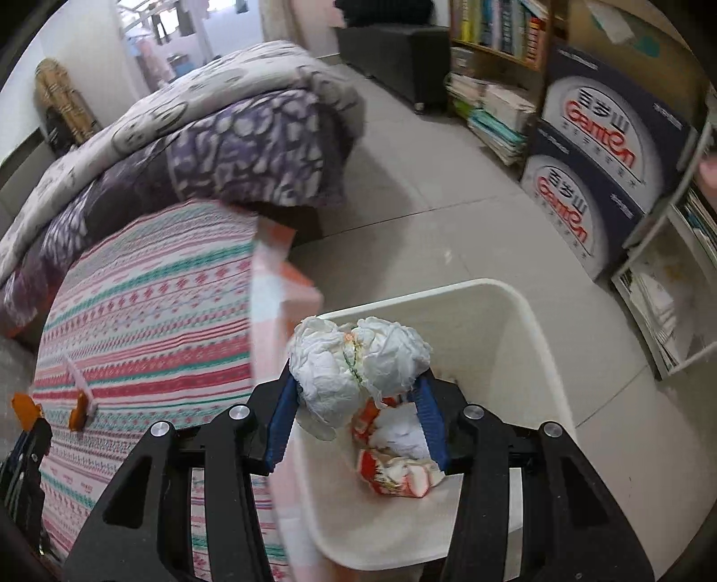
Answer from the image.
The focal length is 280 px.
Q1. What's the z-distance of the white bin @ (529, 323) from the camera? Round it.
A1. 22 cm

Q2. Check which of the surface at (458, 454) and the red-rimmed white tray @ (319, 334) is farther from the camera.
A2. red-rimmed white tray not found

Q3. the crumpled white tissue @ (353, 363) further than 6 cm from cam
A3. yes

